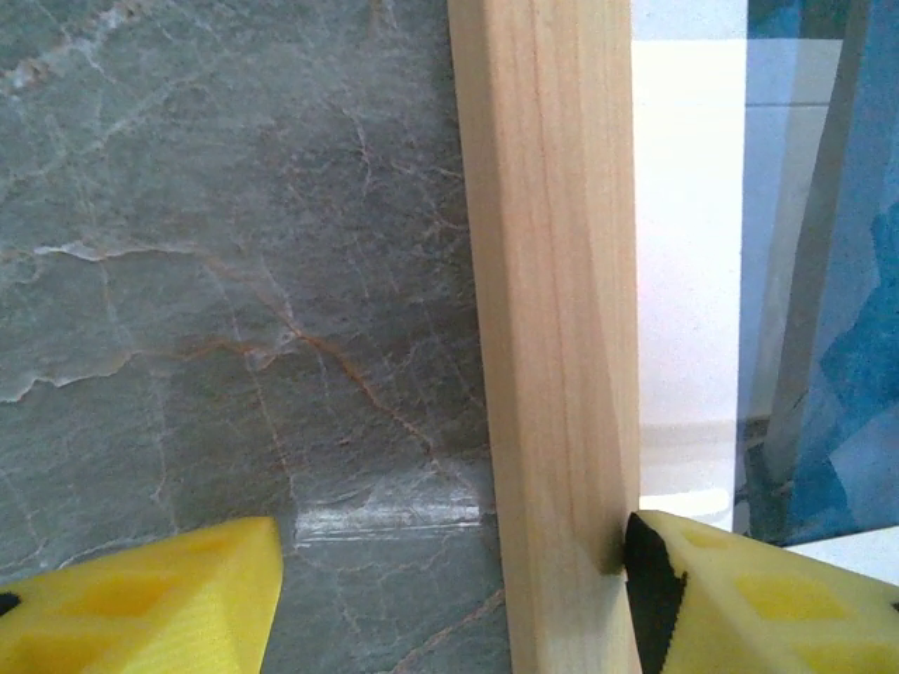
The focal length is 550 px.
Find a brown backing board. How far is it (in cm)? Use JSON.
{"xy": [541, 63], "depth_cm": 8.1}
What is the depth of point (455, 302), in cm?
9.7
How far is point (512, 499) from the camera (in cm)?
10.1
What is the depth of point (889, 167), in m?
0.10
